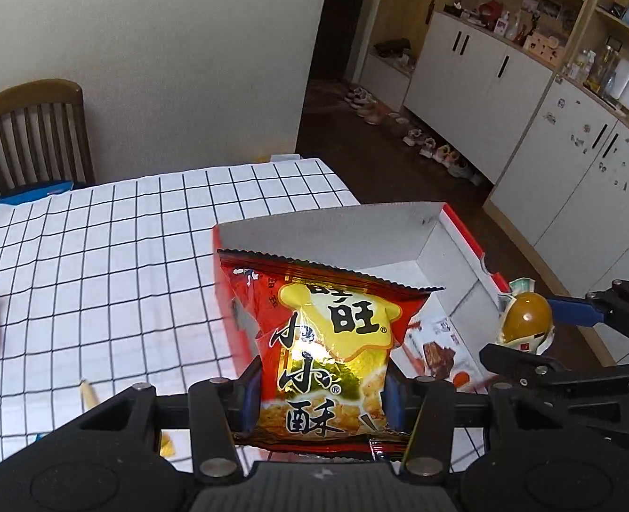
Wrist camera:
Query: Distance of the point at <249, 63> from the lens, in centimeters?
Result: 105.2
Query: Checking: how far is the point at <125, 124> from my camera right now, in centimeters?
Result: 100.4
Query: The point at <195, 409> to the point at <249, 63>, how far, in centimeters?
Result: 120.7
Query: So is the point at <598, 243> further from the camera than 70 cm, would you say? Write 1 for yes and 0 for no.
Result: 1
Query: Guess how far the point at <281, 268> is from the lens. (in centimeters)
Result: 14.2
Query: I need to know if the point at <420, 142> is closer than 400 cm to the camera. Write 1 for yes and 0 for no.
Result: 1
